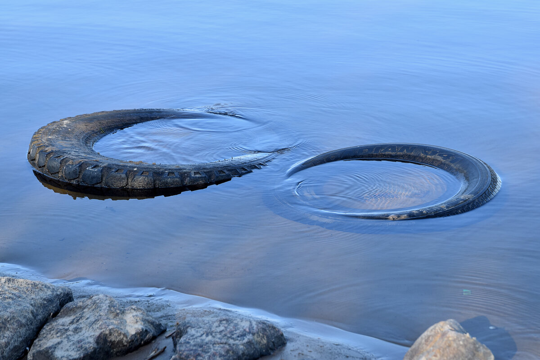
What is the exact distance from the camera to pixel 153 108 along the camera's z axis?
7.63 meters

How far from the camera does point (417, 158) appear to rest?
5.91 m

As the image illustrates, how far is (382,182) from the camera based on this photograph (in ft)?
17.8

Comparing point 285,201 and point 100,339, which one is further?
point 285,201

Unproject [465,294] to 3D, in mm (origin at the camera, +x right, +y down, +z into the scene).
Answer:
(1316, 771, 3631)

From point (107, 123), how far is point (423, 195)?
401cm

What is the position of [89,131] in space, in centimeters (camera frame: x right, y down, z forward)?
(-220, -59, 657)

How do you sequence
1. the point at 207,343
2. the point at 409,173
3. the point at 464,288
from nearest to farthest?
1. the point at 207,343
2. the point at 464,288
3. the point at 409,173

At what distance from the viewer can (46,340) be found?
2.91 m

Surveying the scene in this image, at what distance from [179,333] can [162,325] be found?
0.23 m

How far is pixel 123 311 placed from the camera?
9.92ft

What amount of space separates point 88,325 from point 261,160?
322cm

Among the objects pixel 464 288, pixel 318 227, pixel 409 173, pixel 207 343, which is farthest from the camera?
pixel 409 173

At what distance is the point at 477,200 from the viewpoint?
482 centimetres

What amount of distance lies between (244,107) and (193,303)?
444cm

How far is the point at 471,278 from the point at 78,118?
16.4 ft

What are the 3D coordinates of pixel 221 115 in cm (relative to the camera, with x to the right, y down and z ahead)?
(-65, -86, 727)

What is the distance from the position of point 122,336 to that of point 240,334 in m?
0.64

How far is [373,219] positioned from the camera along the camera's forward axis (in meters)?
4.61

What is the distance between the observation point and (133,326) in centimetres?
295

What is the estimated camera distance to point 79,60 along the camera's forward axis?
1006 cm

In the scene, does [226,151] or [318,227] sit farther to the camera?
[226,151]

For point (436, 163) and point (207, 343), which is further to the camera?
point (436, 163)
